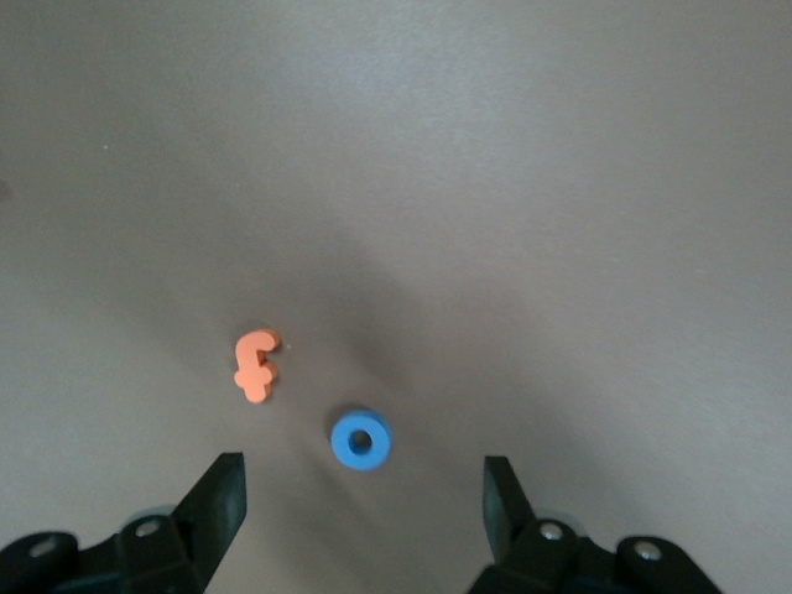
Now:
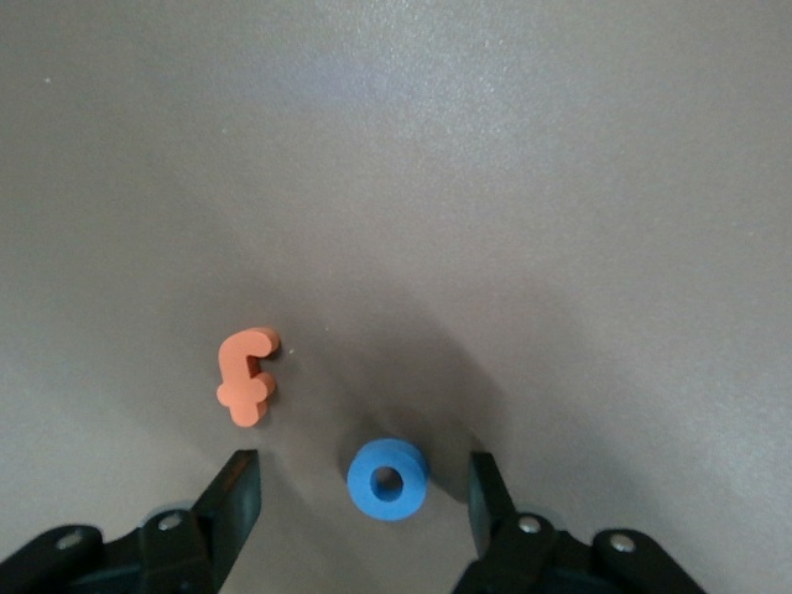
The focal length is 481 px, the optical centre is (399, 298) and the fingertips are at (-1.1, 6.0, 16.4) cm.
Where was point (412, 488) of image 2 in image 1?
[380, 445]
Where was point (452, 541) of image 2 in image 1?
[411, 487]
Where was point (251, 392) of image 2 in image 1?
[260, 377]
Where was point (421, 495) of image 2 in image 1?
[386, 451]
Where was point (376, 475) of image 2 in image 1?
[352, 437]
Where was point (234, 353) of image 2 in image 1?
[247, 348]
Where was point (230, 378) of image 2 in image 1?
[244, 366]
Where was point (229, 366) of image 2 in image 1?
[244, 358]
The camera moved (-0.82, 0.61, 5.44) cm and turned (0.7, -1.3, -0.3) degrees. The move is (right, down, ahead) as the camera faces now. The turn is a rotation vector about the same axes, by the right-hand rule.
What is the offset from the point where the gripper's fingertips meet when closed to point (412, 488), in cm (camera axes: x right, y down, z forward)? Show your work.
Same point in image 1: (380, 445)
Lens distortion: small
Corrected for the turn = (380, 445) rotated by (-0.7, 1.3, 0.3) degrees = (390, 451)
Disparity in y = 451 - 488 = -37 px
Pixels from centre = 451 - 298 = 153 px
Depth = (focal length * move down - pixels from centre * move ahead) / disparity = (481 * 0.61 - 153 * 5.44) / (-37) = (293.41 - 832.32) / (-37) = -538.91 / (-37) = 14.6 cm
Right of the camera = (x - centre x) * depth / focal length = (412 - 399) * 14.6 / 481 = 0.4 cm
Down from the camera = (y - centre y) * depth / focal length = (488 - 298) * 14.6 / 481 = 5.8 cm
From the fingertips = (right, down, depth) - fingertips = (0.4, 5.8, 14.6) - (-1.1, 6.0, 16.4) = (1.5, -0.2, -1.8) cm
Between the fingers? yes
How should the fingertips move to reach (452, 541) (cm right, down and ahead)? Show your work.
Same point in image 1: (411, 487)
Lens distortion: small
Corrected for the turn = (411, 487) rotated by (-0.7, 1.3, 0.3) degrees = (421, 494)
Disparity in y = 494 - 541 = -47 px
Pixels from centre = 494 - 298 = 196 px
Depth = (focal length * move down - pixels from centre * move ahead) / disparity = (481 * 0.61 - 196 * 5.44) / (-47) = (293.41 - 1066.24) / (-47) = -772.83 / (-47) = 16.4 cm
Right of the camera = (x - centre x) * depth / focal length = (452 - 399) * 16.4 / 481 = 1.8 cm
Down from the camera = (y - centre y) * depth / focal length = (541 - 298) * 16.4 / 481 = 8.3 cm
From the fingertips = (right, down, depth) - fingertips = (1.8, 8.3, 16.4) - (-1.1, 6.0, 16.4) = (2.9, 2.3, 0.0) cm
Between the fingers? no
